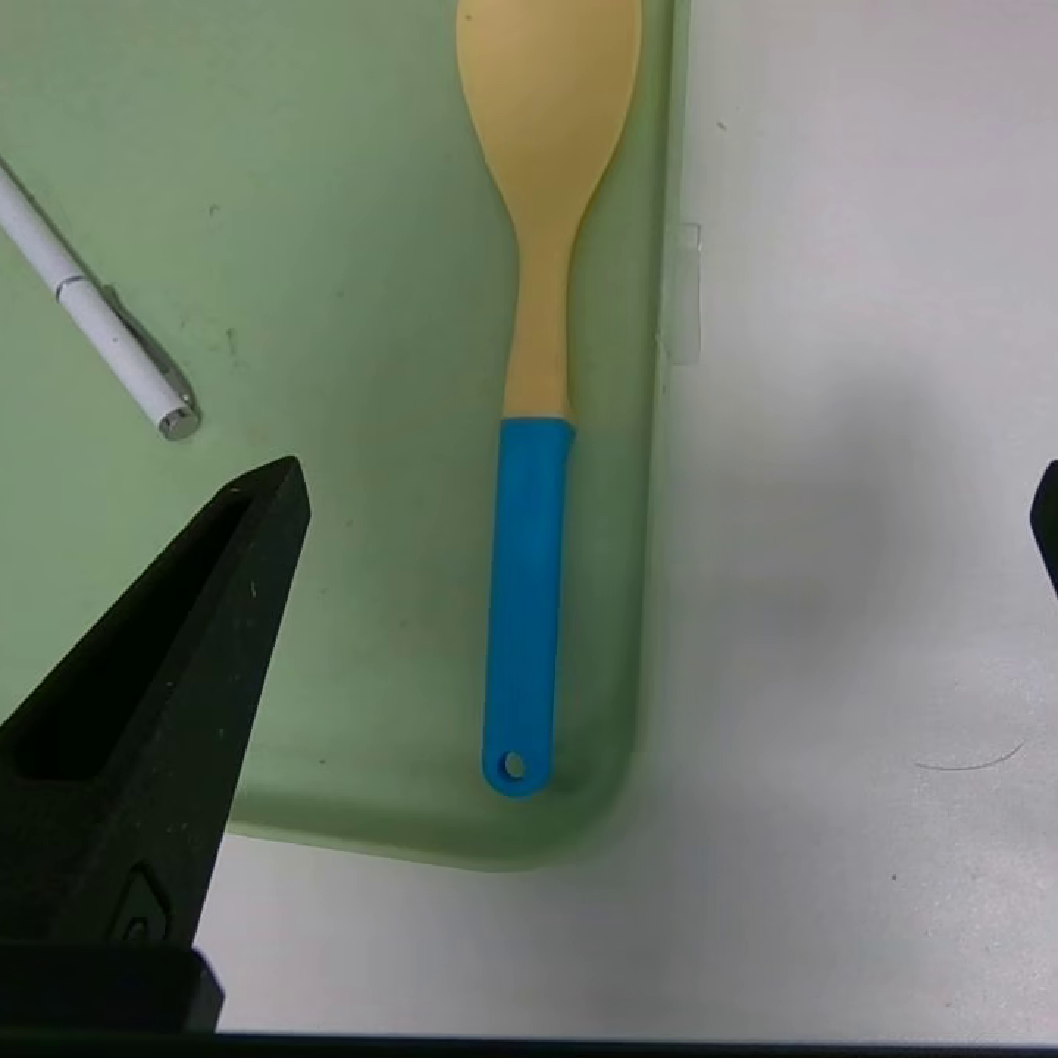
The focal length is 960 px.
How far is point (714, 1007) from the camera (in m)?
0.204
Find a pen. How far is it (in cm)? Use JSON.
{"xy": [155, 387], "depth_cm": 22.5}
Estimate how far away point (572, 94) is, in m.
0.202
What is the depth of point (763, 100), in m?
0.207
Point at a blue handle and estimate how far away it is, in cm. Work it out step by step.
Pixel: (534, 438)
Edges: (512, 795), (537, 418)
Apparent span = sqrt((537 - 512)^2 + (795 - 418)^2) = 378 px
Physical span ≈ 7.7 cm
Depth = focal length * physical span / apparent span = 960 * 7.7 / 378 = 19.6 cm
